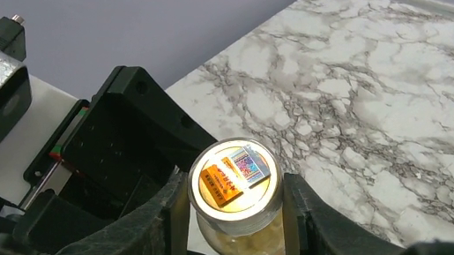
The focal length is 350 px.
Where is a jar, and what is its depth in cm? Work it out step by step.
Pixel: (235, 189)
Endpoints: (197, 212), (281, 208)
Span in the image = √((281 - 197)² + (212 - 208)²) = 84 px
Actual span ≈ 3.4 cm
Depth = focal length × actual span / span in the image = 350 × 3.4 / 84 = 14.2 cm
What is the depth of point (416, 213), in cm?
39.8
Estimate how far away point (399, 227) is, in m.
0.393
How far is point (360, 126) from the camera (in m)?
0.499
